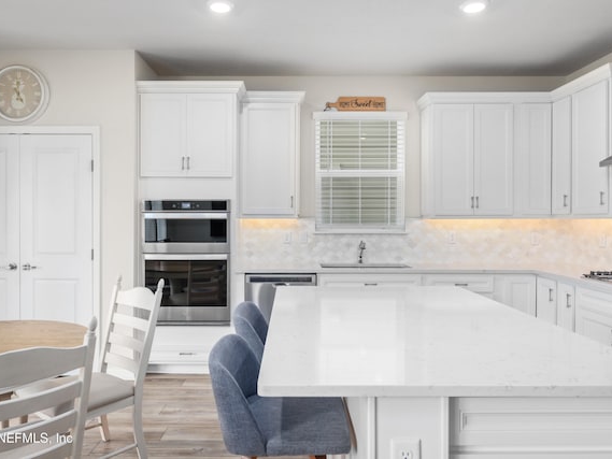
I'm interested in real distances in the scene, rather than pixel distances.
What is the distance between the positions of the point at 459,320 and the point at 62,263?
3.43 meters

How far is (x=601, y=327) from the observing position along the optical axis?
340cm

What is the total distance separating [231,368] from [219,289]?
2.63 meters

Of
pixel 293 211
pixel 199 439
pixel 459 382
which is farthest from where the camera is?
pixel 293 211

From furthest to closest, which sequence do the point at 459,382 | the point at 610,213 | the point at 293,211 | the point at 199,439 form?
the point at 293,211 > the point at 610,213 > the point at 199,439 > the point at 459,382

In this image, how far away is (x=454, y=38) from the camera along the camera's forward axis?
3.87m

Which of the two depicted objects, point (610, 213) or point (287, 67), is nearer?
point (610, 213)

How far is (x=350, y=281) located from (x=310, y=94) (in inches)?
75.1

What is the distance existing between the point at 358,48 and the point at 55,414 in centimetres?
341

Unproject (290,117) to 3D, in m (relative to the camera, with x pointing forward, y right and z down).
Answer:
(4.48, -0.14, -1.02)

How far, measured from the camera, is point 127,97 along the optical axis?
13.6ft

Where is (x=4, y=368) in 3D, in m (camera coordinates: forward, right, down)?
(1.26, -0.78, 0.36)

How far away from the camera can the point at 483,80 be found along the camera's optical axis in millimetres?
4877

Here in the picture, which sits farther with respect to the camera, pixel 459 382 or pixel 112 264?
pixel 112 264

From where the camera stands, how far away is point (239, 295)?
13.9 ft

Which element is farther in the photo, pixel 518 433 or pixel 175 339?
pixel 175 339

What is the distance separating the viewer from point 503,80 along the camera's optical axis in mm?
4885

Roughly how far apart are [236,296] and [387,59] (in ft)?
8.11

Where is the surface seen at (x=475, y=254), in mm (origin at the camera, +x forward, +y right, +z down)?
(4829, 1659, 242)

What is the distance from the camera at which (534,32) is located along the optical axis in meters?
3.77

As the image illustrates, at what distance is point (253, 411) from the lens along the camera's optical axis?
1734 mm

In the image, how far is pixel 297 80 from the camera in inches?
191

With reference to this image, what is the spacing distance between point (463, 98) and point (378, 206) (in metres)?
1.24
